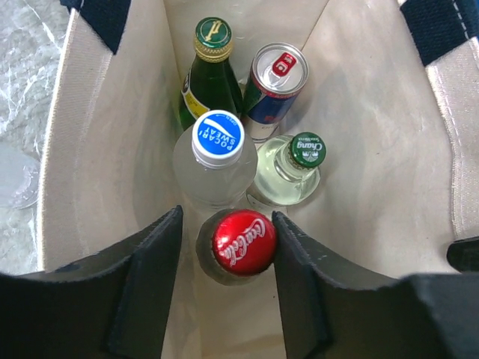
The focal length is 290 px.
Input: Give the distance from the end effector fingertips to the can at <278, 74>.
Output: 16.5 cm.
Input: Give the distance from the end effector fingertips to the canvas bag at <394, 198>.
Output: 11.1 cm.
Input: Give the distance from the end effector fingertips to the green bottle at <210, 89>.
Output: 13.8 cm.
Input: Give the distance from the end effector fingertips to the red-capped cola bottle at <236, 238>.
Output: 3.3 cm.
